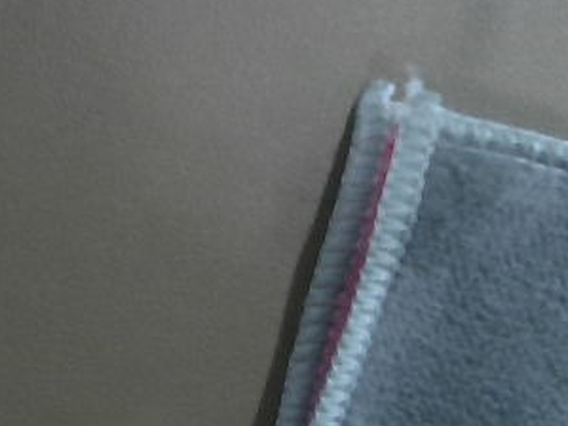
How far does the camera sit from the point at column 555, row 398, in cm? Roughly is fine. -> approx. 17 centimetres
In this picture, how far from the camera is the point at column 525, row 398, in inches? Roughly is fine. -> approx. 7 inches
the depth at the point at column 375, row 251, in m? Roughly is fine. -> approx. 0.16 metres
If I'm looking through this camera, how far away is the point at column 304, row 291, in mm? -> approx. 163 millimetres
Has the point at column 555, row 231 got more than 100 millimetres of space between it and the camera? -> yes
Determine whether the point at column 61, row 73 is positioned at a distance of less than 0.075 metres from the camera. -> no
